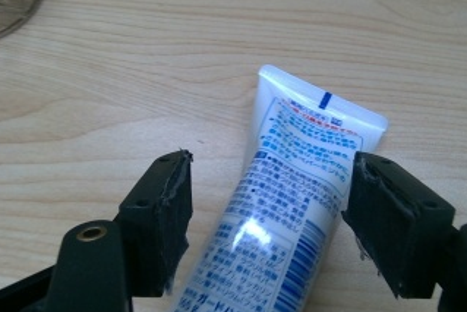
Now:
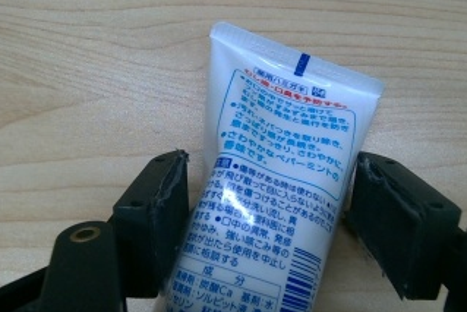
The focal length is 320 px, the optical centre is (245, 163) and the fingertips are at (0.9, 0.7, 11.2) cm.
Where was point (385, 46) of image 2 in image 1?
[380, 87]
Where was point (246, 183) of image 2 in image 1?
[275, 170]
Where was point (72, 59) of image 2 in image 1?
[142, 87]
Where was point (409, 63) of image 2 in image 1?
[399, 101]
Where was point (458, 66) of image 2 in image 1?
[439, 105]
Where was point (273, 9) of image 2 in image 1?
[294, 58]
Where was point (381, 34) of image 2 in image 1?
[377, 79]
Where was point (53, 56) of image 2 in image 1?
[128, 85]
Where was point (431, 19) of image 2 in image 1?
[417, 70]
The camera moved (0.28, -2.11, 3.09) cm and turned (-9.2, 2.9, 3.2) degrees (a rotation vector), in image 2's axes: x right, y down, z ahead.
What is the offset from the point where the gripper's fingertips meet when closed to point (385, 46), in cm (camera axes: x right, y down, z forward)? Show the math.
Match in image 1: (380, 87)
Lens distortion: small
With the camera's turn undone = (380, 87) rotated by (9.2, -2.9, -3.2) degrees = (362, 25)
Disparity in x = 362 - 385 = -23 px
Pixels from centre = 362 - 245 = 117 px
Depth = (focal length · move right - pixels from centre · move ahead) / disparity = (320 · 0.28 - 117 · 3.09) / (-23) = (89.6 - 361.53) / (-23) = -271.93 / (-23) = 11.8 cm
Right of the camera = (x - centre x) · depth / focal length = (385 - 245) · 11.8 / 320 = 5.2 cm
Down from the camera = (y - centre y) · depth / focal length = (46 - 163) · 11.8 / 320 = -4.3 cm
From the fingertips = (right, down, depth) - fingertips = (5.2, -4.3, 11.8) - (0.9, 0.7, 11.2) = (4.3, -5.0, 0.6) cm
Between the fingers? no
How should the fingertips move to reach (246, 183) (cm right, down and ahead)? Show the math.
Match in image 1: (275, 170)
Lens distortion: small
With the camera's turn undone = (275, 170) rotated by (9.2, -2.9, -3.2) degrees = (258, 117)
Disparity in y = 117 - 183 = -66 px
Pixels from centre = 117 - 163 = -46 px
Depth = (focal length · move down - pixels from centre · move ahead) / disparity = (320 · (-2.11) - (-46) · 3.09) / (-66) = (-675.2 - (-142.14)) / (-66) = -533.06 / (-66) = 8.1 cm
Right of the camera = (x - centre x) · depth / focal length = (246 - 245) · 8.1 / 320 = 0.0 cm
Down from the camera = (y - centre y) · depth / focal length = (183 - 163) · 8.1 / 320 = 0.5 cm
From the fingertips = (right, down, depth) - fingertips = (0.0, 0.5, 8.1) - (0.9, 0.7, 11.2) = (-0.9, -0.2, -3.1) cm
Between the fingers? maybe
